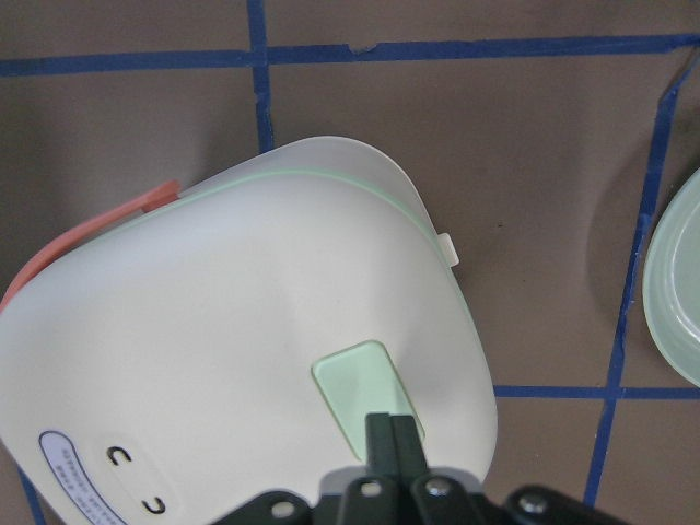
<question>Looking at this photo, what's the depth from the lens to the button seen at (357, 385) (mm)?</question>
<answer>166 mm.</answer>
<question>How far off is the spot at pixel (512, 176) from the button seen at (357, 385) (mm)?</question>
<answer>Just about 204 mm.</answer>
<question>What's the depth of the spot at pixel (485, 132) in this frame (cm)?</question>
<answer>That's 31.0 cm.</answer>
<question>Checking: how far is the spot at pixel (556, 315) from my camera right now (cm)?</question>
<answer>The spot at pixel (556, 315) sits about 35.1 cm away.</answer>
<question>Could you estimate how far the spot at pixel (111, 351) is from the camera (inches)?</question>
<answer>About 6.6 in from the camera.</answer>
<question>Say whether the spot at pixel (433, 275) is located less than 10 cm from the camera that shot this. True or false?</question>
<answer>False</answer>
